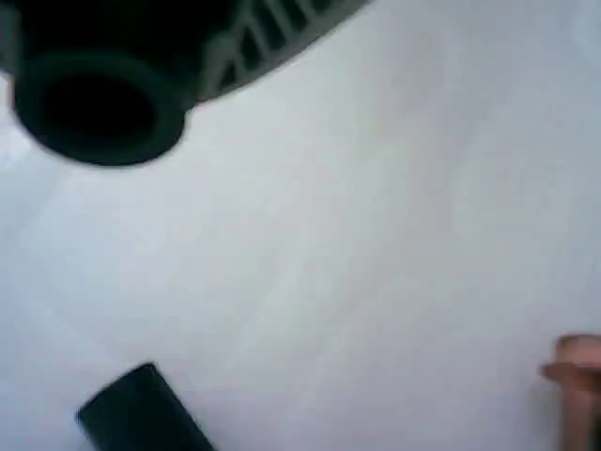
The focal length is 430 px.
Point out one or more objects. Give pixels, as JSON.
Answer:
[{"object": "black sleeve", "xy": [94, 106]}]

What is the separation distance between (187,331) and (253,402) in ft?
0.202

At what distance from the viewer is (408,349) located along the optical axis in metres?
0.253

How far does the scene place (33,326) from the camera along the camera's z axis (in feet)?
0.820

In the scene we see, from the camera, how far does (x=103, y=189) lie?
8.96 inches

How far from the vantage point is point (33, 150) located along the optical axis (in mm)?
223

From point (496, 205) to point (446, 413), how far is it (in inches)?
5.26

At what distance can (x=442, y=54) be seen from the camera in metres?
0.208

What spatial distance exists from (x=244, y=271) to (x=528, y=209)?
15.7 centimetres

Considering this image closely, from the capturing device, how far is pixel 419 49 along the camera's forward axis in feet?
0.681

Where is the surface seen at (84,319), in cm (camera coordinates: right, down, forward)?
(-12.2, 5.9, 24.9)

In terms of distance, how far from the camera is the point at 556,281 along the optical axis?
0.240 metres

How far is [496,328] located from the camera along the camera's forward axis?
249mm

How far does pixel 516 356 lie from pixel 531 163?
115 mm

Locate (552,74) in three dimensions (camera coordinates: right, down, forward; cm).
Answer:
(12.7, -7.1, 21.0)
